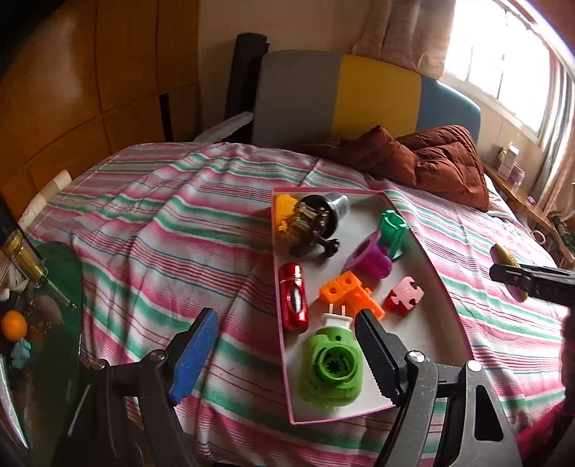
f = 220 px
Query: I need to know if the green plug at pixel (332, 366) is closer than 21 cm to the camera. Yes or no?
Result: Yes
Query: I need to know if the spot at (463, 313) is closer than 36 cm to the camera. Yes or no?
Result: Yes
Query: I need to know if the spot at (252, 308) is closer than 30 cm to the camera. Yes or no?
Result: Yes
